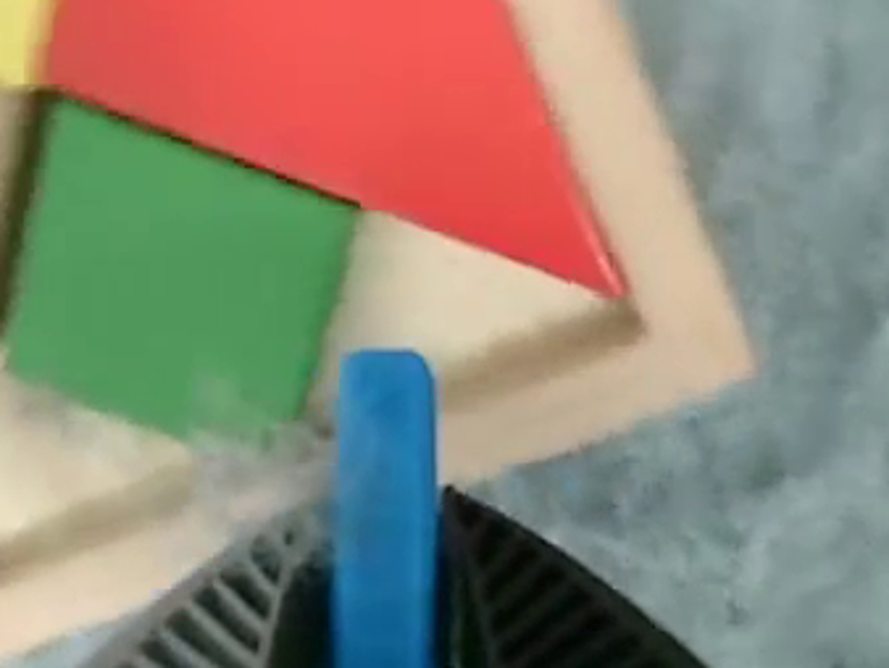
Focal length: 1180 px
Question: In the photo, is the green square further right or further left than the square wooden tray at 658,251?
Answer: left

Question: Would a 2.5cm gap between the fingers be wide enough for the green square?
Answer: no

